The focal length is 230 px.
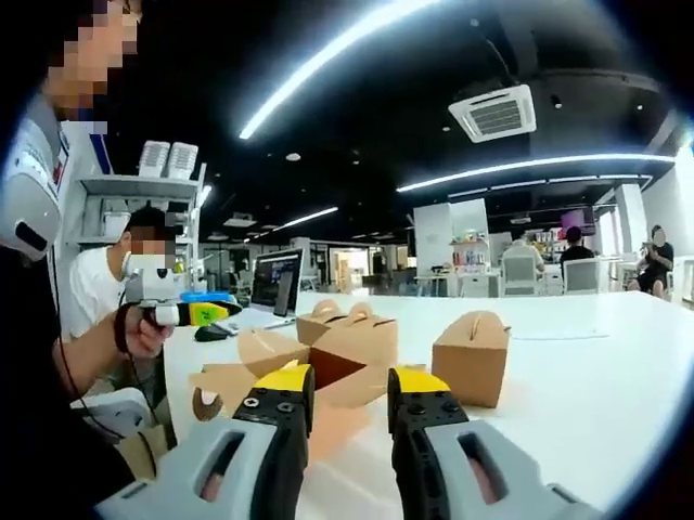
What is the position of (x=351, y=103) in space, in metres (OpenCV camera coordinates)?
(0.011, -1.694, 2.035)

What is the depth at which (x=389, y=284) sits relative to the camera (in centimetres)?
536.4

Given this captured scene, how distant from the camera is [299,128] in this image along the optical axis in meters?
2.46

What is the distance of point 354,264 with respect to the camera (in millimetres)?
5441

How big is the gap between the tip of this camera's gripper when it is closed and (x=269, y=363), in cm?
16.1

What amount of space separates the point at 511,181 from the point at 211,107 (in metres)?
5.14

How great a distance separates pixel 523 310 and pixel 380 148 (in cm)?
297.1

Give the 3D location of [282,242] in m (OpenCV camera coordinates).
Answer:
(-1.709, -0.475, 5.540)

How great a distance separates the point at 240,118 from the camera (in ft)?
6.81

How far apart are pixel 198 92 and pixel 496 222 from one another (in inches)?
249.00

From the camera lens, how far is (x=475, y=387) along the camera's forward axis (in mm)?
215

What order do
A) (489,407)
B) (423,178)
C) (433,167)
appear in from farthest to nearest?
(423,178), (433,167), (489,407)

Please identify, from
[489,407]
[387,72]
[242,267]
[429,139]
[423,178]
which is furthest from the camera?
[242,267]

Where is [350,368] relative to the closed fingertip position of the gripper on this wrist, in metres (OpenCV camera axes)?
(-0.011, 0.064, 0.106)

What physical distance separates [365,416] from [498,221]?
6084 millimetres

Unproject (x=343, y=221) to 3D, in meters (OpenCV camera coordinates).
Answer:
(-0.183, -0.950, 5.435)

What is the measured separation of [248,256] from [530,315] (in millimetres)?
5839

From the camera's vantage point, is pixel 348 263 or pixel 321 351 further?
pixel 348 263

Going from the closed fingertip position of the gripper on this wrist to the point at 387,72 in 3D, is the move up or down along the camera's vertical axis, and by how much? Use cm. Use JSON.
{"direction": "up", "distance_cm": 178.0}

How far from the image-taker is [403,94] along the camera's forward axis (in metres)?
1.84

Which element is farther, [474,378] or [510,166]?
[510,166]

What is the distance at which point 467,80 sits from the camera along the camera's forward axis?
1.45 metres

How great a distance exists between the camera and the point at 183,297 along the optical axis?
0.90 metres

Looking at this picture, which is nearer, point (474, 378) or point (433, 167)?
point (474, 378)

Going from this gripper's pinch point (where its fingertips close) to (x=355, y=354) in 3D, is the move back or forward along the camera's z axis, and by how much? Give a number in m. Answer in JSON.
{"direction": "forward", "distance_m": 0.115}

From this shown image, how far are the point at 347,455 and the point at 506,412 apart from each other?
190 millimetres

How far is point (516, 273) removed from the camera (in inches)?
84.91
